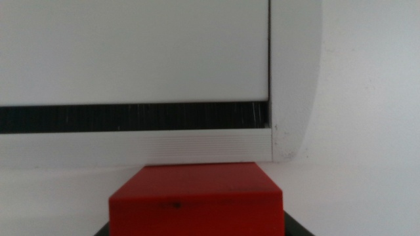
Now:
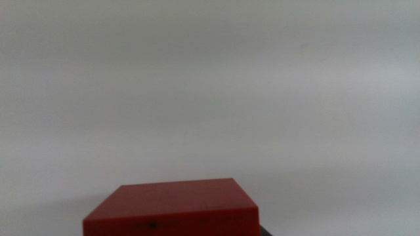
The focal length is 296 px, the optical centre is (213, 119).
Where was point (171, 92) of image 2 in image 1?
out of view
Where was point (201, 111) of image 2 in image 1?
out of view
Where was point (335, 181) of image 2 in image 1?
out of view
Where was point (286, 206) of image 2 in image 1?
out of view
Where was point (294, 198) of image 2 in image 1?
out of view
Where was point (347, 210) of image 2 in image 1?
out of view
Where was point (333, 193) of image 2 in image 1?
out of view
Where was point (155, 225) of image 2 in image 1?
on the gripper
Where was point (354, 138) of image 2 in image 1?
out of view
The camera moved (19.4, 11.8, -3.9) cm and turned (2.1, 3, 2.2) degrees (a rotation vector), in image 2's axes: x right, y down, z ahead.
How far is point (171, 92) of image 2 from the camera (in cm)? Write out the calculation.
Same point in image 1: out of view, so can't triangulate
Estimated depth ≈ 18.8 cm
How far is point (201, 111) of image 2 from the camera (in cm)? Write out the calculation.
Same point in image 1: out of view, so can't triangulate
Estimated depth ≈ 18.8 cm
